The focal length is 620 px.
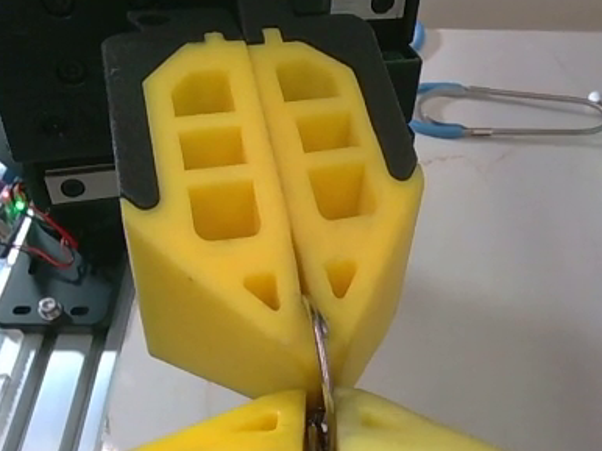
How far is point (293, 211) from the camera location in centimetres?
9.7

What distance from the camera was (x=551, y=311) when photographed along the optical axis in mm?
384

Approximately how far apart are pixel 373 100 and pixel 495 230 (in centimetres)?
34.3

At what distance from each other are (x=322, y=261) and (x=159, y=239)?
0.080 ft

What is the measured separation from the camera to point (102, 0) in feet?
0.397

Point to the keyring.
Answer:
(323, 369)

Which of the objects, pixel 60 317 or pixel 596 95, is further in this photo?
pixel 596 95

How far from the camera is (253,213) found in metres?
0.100

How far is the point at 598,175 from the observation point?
18.35 inches

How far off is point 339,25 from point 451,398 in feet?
0.906

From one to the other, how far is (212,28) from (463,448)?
86mm

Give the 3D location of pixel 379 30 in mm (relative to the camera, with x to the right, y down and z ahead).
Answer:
(20, -49, 151)

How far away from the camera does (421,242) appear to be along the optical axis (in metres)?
0.422

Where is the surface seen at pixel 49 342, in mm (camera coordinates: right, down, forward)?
(-150, 70, 370)

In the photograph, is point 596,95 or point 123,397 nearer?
point 123,397

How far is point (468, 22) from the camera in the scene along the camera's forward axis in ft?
2.135

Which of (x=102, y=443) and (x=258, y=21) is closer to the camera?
(x=258, y=21)

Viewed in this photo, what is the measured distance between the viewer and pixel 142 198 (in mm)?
94
